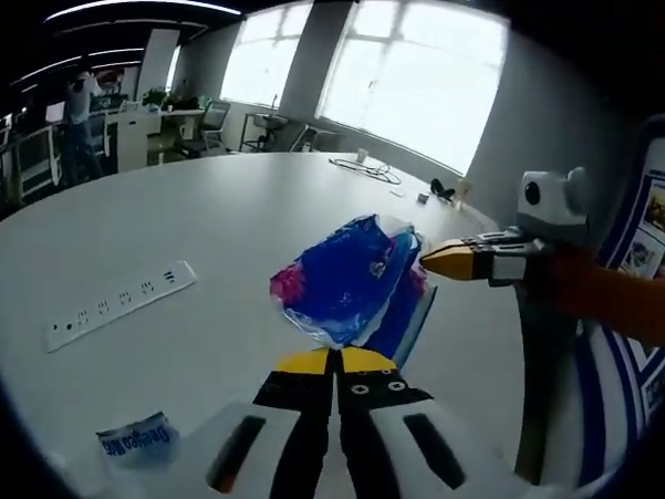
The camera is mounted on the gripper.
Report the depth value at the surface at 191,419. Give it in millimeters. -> 154 millimeters.
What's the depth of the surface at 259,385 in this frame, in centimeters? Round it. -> 22 centimeters.
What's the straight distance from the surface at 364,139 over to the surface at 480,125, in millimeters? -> 1175 millimeters.
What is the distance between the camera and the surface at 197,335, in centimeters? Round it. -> 24 centimeters.
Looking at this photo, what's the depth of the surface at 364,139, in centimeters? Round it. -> 218 centimeters.
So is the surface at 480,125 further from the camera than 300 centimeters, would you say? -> Nope.
